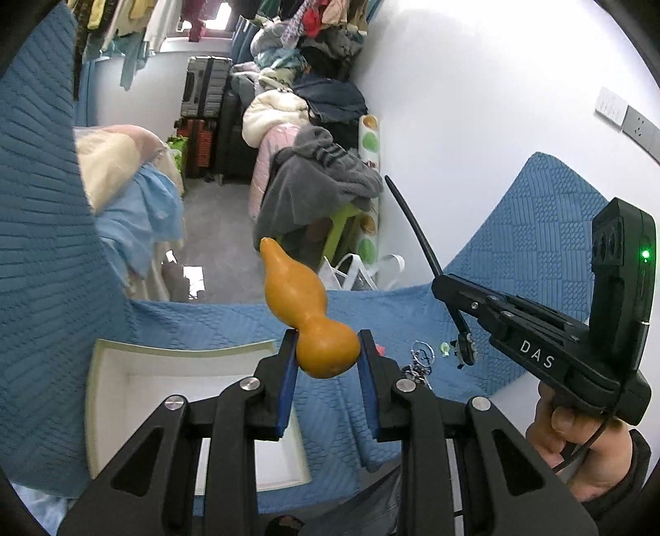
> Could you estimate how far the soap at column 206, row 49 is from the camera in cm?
Not in the image
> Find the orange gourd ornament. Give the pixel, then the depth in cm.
column 307, row 311, 11.4 cm
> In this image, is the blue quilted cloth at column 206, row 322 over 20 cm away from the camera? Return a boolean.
True
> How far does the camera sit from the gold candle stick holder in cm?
No gold candle stick holder visible
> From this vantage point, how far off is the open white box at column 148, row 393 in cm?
27.3 cm
